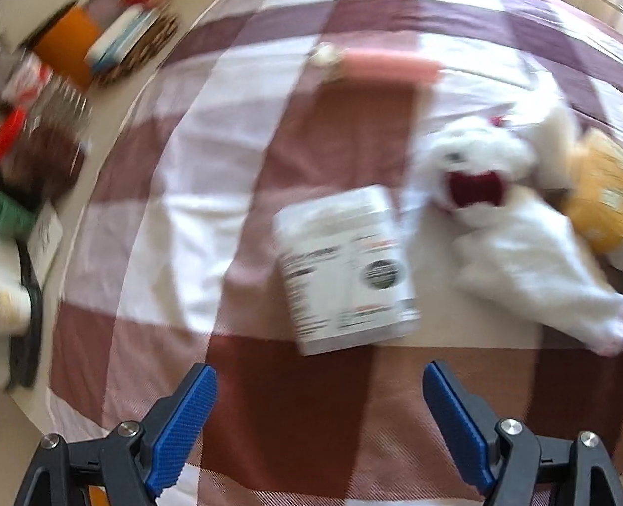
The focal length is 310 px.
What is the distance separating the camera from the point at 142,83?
30.4 centimetres

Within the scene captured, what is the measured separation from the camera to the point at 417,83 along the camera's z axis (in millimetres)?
226

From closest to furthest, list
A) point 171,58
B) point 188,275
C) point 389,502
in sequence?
1. point 389,502
2. point 188,275
3. point 171,58

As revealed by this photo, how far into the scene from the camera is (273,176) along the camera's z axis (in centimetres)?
22.1

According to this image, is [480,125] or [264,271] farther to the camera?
[264,271]

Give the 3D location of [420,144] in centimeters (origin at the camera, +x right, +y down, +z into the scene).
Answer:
(8.1, -8.3, 21.2)

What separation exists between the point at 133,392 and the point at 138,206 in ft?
0.52

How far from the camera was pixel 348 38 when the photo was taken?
0.26 meters

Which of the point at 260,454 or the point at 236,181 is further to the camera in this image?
the point at 236,181

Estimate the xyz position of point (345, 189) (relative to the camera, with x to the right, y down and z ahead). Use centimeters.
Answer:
(2.4, -4.5, 21.1)

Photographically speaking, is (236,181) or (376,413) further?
(236,181)

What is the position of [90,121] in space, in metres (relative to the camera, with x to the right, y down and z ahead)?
(-0.303, -0.189, 0.312)

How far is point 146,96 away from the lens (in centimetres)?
29.0

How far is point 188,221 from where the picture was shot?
23.0cm

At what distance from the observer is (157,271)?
21.8 cm

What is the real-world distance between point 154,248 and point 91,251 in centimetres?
8.9

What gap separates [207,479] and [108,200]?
264 mm

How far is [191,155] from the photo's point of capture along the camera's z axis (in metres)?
0.24

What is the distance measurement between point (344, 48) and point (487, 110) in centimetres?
14.8

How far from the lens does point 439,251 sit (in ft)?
0.60

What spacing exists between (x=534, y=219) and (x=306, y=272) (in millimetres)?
135

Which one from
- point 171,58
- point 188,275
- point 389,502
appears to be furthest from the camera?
point 171,58

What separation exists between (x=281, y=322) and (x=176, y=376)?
0.09 metres
